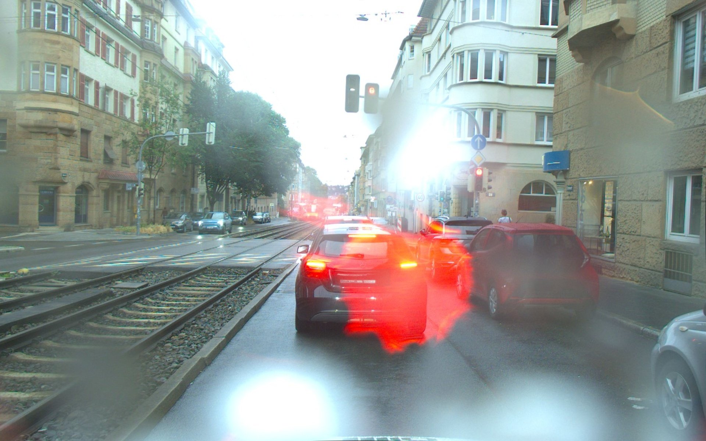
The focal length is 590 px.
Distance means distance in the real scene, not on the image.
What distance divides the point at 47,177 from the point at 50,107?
3.79m

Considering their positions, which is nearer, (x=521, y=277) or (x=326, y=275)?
(x=326, y=275)

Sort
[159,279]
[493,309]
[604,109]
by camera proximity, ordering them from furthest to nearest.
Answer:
[604,109] > [159,279] > [493,309]

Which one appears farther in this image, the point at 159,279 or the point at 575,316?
the point at 159,279

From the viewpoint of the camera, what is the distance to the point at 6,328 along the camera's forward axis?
24.9ft

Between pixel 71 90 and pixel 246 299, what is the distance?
1136 inches

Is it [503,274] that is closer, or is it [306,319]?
[306,319]

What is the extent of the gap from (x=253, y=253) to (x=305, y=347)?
15.0 metres

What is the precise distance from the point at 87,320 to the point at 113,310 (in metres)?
0.90

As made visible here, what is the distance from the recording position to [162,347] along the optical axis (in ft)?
23.9

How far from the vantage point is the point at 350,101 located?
2184 cm

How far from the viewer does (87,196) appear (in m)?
38.8

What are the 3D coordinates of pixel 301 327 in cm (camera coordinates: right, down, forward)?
(-74, 137, 771)

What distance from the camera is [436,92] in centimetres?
4484

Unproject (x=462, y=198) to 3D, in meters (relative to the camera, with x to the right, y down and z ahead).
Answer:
(6.21, -1.06, 35.58)

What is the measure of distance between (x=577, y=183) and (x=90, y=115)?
1236 inches

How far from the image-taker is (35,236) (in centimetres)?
3221

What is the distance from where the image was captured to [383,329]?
799 centimetres

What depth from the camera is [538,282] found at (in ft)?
29.5

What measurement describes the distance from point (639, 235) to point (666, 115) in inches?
106

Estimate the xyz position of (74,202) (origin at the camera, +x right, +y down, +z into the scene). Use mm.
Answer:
(-17133, -830, 35841)

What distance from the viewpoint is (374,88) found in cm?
2172

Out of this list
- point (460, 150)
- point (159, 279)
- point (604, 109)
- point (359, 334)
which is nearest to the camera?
point (359, 334)
